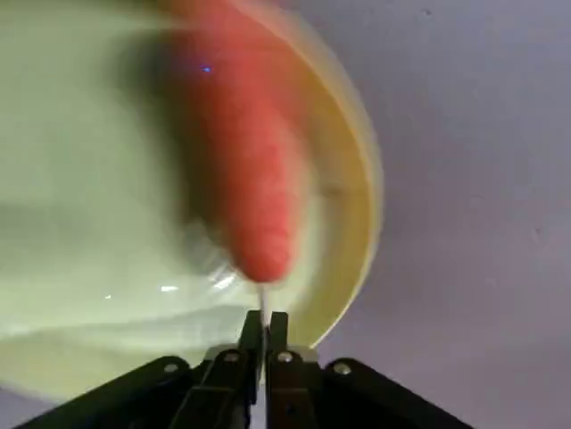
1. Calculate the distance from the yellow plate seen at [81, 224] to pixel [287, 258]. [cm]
9.3
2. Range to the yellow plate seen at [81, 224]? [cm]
15.3
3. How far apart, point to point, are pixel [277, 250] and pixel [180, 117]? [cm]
6.9
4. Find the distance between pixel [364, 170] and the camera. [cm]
15.9
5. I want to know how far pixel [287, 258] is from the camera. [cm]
15.7
